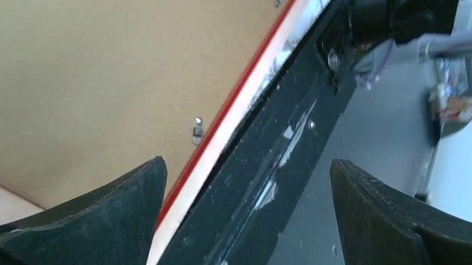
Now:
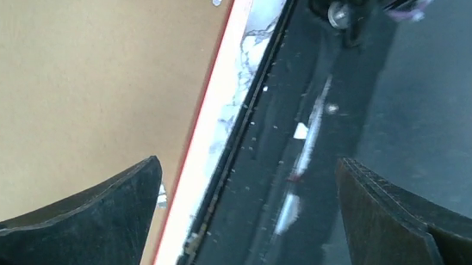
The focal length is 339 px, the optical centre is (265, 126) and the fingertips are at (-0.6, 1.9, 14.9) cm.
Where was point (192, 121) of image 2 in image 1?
[236, 84]
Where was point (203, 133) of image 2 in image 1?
[245, 96]
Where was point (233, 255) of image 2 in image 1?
[220, 215]
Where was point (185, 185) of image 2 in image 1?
[220, 133]
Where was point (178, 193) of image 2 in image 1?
[215, 136]
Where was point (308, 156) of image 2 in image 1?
[289, 154]
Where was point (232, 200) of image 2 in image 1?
[233, 166]
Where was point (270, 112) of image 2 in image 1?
[275, 106]
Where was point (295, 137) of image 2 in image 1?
[284, 135]
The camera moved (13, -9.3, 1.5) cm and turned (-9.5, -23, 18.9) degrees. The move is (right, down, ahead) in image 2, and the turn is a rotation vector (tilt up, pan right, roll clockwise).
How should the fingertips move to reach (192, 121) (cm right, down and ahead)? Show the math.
Match in image 1: (236, 84)
Lens distortion: small
Corrected for the turn = (236, 84) rotated by (9.5, 23, -18.9) degrees = (352, 12)
Shift in x = 352 - 192 = 160 px
Pixels from centre = 352 - 265 = 87 px
Depth = (focal length * move right - pixels from centre * move ahead) / shift = (339 * 13 - 87 * 1.5) / 160 = (4407 - 130.5) / 160 = 4276.5 / 160 = 26.7 cm
Right of the camera = (x - centre x) * depth / focal length = (192 - 265) * 26.7 / 339 = -5.7 cm
Down from the camera = (y - centre y) * depth / focal length = (121 - 126) * 26.7 / 339 = -0.4 cm
From the fingertips = (right, down, depth) - fingertips = (-5.7, -0.4, 26.7) - (-0.6, 1.9, 14.9) = (-5.1, -2.3, 11.8) cm
Between the fingers? no
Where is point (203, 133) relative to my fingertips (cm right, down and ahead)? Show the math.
Match in image 1: (245, 96)
Lens distortion: small
Corrected for the turn = (245, 96) rotated by (9.5, 23, -18.9) degrees = (365, 20)
Shift in x = 365 - 203 = 162 px
Pixels from centre = 365 - 265 = 100 px
Depth = (focal length * move right - pixels from centre * move ahead) / shift = (339 * 13 - 100 * 1.5) / 162 = (4407 - 150) / 162 = 4257 / 162 = 26.3 cm
Right of the camera = (x - centre x) * depth / focal length = (203 - 265) * 26.3 / 339 = -4.8 cm
Down from the camera = (y - centre y) * depth / focal length = (133 - 126) * 26.3 / 339 = 0.5 cm
From the fingertips = (right, down, depth) - fingertips = (-4.8, 0.5, 26.3) - (-0.6, 1.9, 14.9) = (-4.2, -1.4, 11.4) cm
Between the fingers? no
